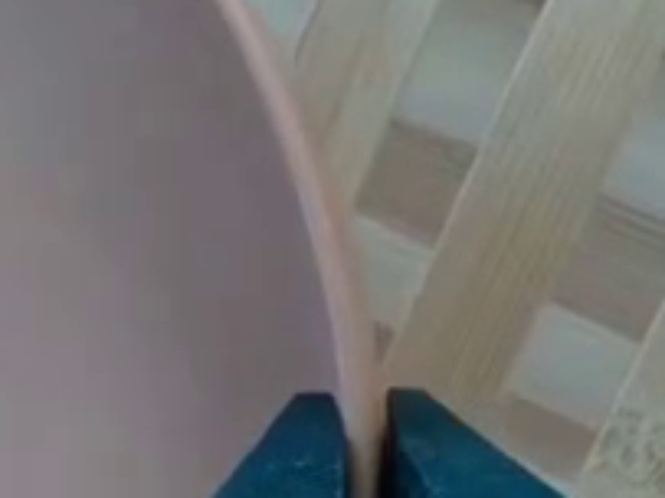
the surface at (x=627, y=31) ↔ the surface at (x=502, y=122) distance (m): 0.018
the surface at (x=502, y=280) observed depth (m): 0.132
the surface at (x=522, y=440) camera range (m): 0.301
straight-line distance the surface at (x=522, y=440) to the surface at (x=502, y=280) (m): 0.179
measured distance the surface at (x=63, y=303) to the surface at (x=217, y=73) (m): 0.038
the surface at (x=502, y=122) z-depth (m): 0.131
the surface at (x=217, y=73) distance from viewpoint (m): 0.115
